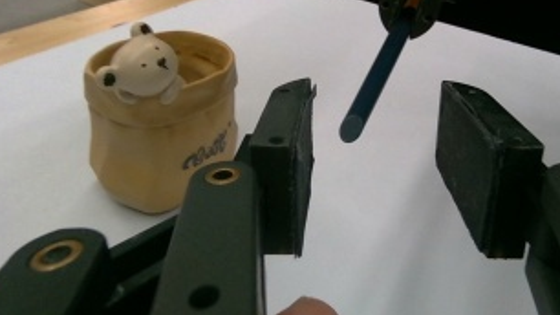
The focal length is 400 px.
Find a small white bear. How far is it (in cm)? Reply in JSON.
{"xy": [141, 74], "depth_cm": 17.0}
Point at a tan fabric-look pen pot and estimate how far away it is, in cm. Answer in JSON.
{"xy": [158, 138], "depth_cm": 19.7}
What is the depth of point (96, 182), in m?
0.236
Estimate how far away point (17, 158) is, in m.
0.243
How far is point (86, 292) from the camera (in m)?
0.053
